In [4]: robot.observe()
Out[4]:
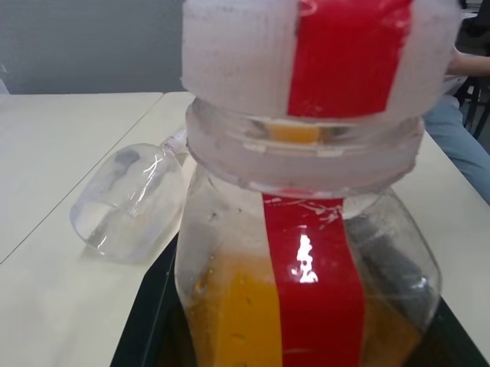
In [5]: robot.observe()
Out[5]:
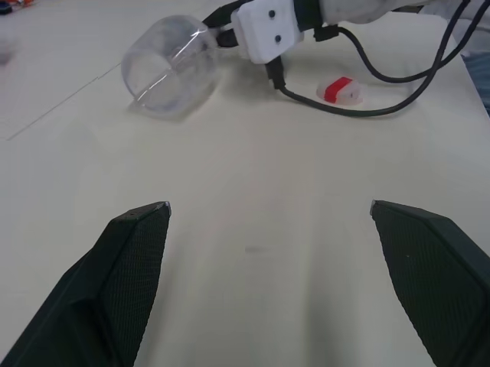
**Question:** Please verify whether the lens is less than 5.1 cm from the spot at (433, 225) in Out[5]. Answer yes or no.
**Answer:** no

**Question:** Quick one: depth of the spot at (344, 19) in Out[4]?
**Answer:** Along the camera's viewing axis, the spot at (344, 19) in Out[4] is 9.1 cm out.

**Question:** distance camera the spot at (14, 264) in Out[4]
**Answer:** From the lens, the spot at (14, 264) in Out[4] is about 22.8 cm away.

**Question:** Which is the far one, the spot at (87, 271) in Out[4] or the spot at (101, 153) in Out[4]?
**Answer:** Depth comparison of the spot at (87, 271) in Out[4] and the spot at (101, 153) in Out[4]: the farther is the spot at (101, 153) in Out[4].

